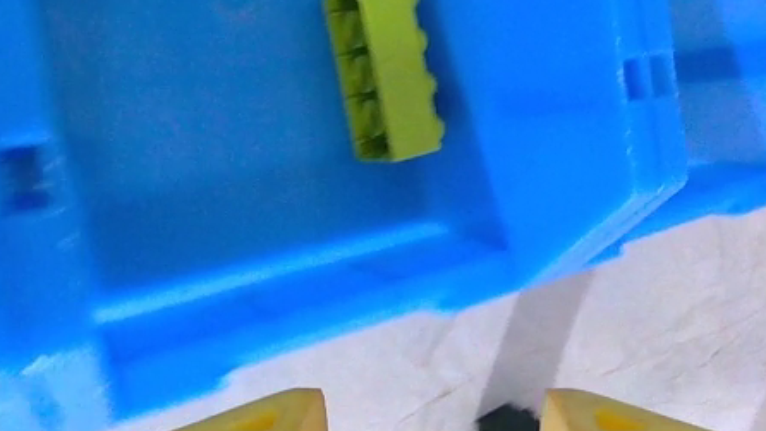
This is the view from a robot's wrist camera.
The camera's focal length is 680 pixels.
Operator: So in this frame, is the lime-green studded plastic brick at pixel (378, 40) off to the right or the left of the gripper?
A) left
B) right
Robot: A)
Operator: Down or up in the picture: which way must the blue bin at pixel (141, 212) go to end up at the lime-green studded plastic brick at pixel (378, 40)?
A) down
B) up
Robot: B)
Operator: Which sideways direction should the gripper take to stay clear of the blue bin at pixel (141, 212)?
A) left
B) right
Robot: B)
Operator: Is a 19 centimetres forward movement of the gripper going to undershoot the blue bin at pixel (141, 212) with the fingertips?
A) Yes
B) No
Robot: B)
